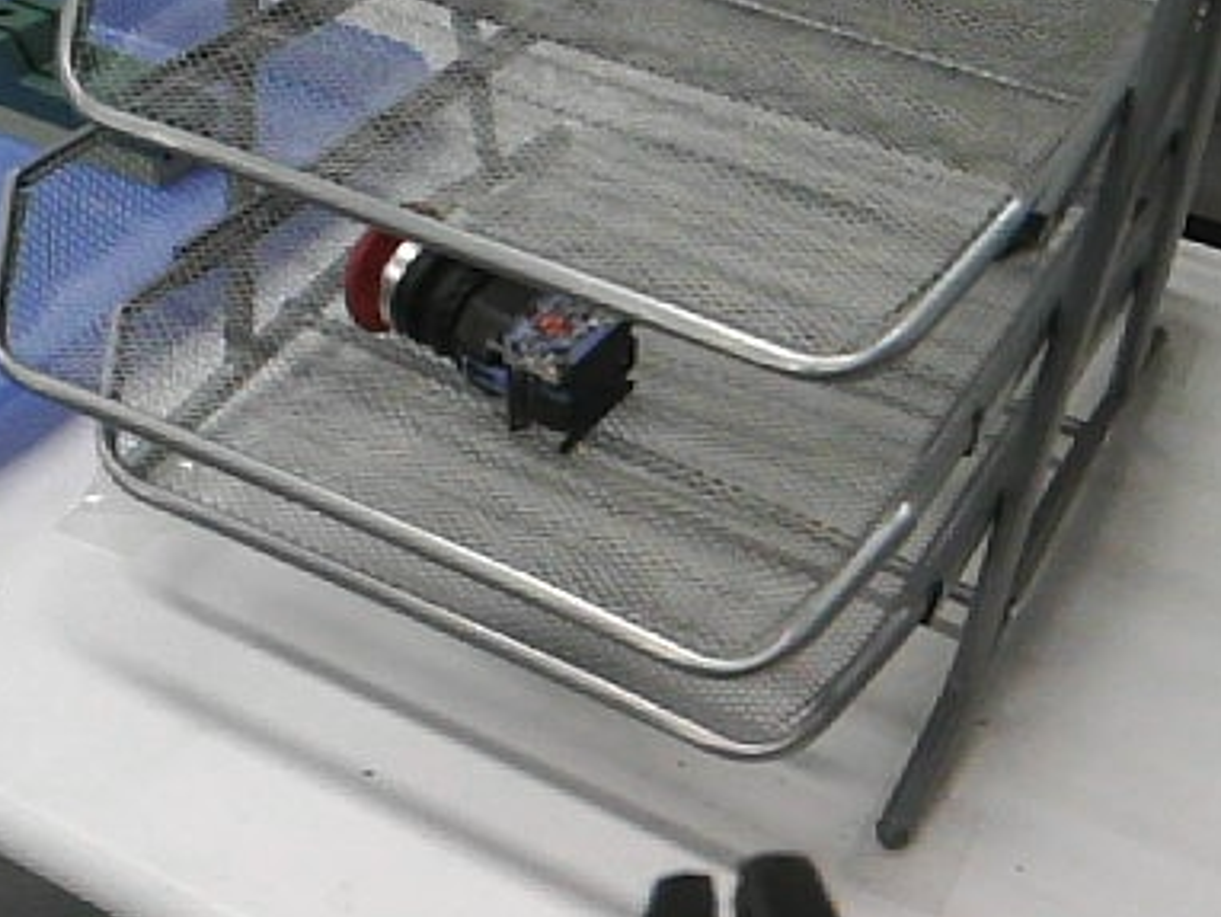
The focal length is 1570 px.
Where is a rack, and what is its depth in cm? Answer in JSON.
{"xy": [845, 113], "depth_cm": 43.8}
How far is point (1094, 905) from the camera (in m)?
0.43
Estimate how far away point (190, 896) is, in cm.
41.7
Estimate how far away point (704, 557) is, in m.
0.48
